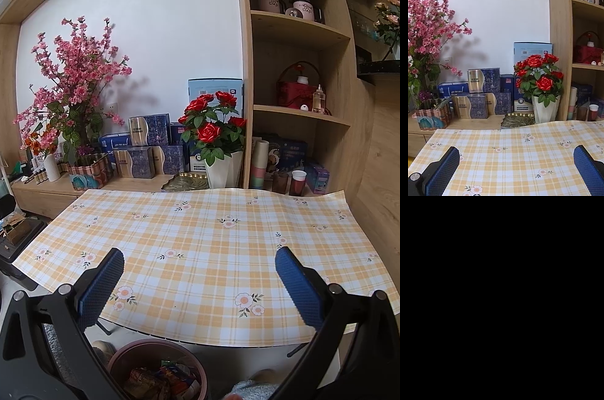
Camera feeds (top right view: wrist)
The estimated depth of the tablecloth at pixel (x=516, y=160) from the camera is 20.5in.
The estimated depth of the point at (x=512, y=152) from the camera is 22.3in.
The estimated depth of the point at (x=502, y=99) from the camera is 38.2in.
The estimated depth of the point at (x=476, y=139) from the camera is 26.4in.
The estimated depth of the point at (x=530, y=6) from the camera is 35.9in.
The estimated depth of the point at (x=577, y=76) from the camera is 40.4in.
